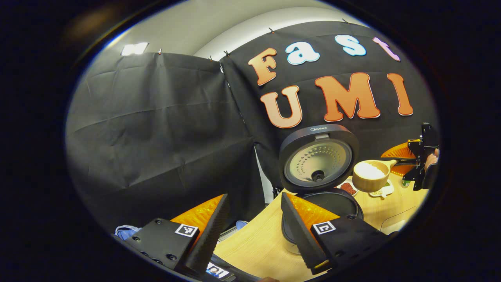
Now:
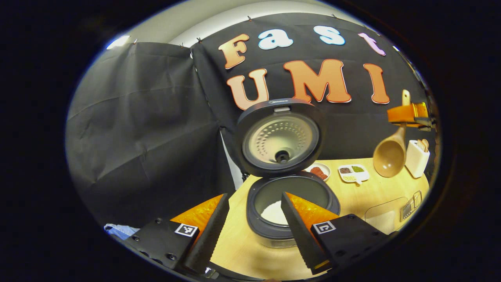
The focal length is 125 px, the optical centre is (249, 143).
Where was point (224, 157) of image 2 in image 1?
[257, 170]
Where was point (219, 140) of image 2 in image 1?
[253, 154]
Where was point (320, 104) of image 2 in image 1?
[351, 120]
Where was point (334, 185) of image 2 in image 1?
[361, 199]
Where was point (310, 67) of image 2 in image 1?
[340, 82]
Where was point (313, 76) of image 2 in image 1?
[343, 91]
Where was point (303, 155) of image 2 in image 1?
[337, 174]
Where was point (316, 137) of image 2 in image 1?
[349, 157]
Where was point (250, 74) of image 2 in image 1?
[283, 91]
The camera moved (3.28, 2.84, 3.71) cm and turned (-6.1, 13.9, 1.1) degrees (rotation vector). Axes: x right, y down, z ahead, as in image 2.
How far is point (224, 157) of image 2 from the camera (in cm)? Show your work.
Match in image 1: (257, 170)
Lens distortion: small
Corrected for the turn = (257, 170) rotated by (6.1, -13.9, -1.1) degrees = (227, 157)
Shift in x = 227 - 224 = 3 px, too small to triangulate
Depth by eye ≈ 114.1 cm
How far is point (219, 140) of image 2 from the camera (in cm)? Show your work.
Match in image 1: (253, 154)
Lens distortion: small
Corrected for the turn = (253, 154) rotated by (6.1, -13.9, -1.1) degrees = (222, 141)
Shift in x = 222 - 219 = 3 px, too small to triangulate
Depth by eye ≈ 106.3 cm
